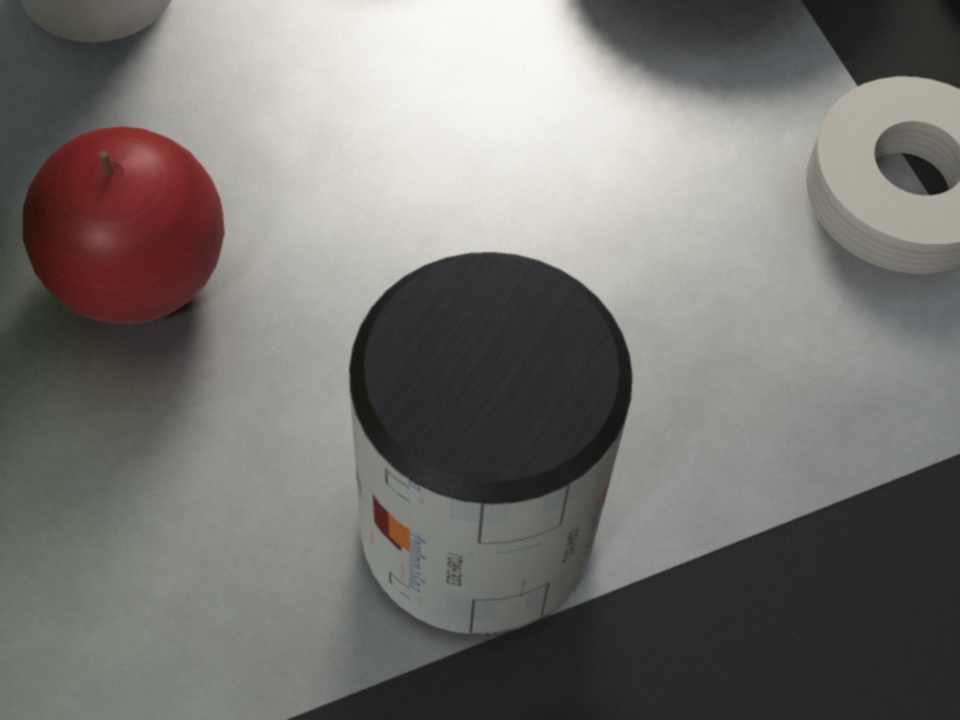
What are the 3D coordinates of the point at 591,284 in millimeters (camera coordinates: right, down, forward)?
(39, -26, 555)

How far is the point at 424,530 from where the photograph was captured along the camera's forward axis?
426mm

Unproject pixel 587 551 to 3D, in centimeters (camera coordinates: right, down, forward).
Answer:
(3.2, 5.7, 47.6)

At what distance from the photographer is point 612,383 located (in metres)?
0.412

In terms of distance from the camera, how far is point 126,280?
49.9 cm

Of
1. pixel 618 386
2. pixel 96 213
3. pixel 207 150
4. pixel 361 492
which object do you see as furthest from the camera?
pixel 207 150

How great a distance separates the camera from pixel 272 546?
0.505 m

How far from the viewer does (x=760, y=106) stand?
59.4cm

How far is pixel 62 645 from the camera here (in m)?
0.487

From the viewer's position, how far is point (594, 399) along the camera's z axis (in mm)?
410

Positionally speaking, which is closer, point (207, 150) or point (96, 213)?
point (96, 213)

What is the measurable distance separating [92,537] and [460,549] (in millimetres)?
139

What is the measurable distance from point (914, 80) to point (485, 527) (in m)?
0.269

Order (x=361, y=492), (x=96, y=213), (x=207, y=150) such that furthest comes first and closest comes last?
(x=207, y=150), (x=96, y=213), (x=361, y=492)

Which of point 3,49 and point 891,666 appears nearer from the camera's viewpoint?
point 891,666

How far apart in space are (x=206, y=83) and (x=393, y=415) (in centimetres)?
23.2

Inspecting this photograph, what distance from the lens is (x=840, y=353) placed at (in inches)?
21.47

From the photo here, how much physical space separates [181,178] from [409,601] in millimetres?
151

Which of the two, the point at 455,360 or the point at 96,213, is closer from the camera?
the point at 455,360

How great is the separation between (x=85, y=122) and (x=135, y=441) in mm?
131

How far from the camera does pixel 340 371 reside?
0.535m

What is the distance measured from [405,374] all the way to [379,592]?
0.112 metres

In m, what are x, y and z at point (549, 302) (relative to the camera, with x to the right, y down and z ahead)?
(0.018, -0.015, 0.423)
